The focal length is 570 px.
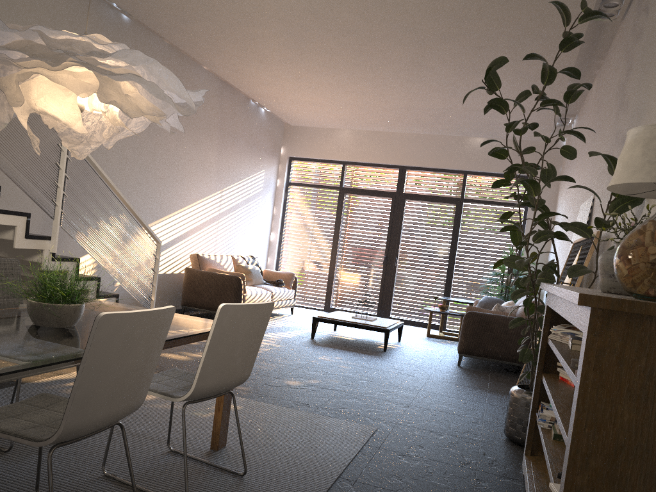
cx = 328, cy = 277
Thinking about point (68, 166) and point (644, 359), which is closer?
point (644, 359)

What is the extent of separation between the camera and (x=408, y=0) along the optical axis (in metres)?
4.89

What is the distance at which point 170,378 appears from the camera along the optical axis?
2.88 m

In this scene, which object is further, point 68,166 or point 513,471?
point 68,166

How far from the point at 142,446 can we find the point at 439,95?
6087mm

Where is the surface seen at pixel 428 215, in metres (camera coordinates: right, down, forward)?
(1.85, -1.14, 10.45)

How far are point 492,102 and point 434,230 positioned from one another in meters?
5.83

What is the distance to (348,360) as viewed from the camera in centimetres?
632

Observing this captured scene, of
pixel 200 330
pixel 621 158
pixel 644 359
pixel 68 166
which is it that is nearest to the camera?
pixel 644 359

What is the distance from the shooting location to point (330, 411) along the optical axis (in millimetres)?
4257

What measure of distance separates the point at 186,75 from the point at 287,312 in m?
4.27

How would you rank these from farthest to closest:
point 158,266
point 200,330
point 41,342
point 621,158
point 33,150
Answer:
point 158,266
point 33,150
point 200,330
point 41,342
point 621,158

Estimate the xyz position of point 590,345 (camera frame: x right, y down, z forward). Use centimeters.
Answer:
(84, 22, 181)

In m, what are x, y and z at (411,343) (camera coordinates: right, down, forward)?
(1.22, 0.96, 8.30)

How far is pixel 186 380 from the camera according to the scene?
288 centimetres

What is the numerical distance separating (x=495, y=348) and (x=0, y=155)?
5.35 metres

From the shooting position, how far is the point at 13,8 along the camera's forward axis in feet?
16.5

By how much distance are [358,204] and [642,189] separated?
8.78m

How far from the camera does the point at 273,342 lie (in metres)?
6.88

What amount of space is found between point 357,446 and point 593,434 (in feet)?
6.34

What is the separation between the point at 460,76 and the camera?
21.9 ft

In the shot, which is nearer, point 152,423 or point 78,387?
point 78,387

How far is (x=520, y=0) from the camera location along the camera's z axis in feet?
15.2
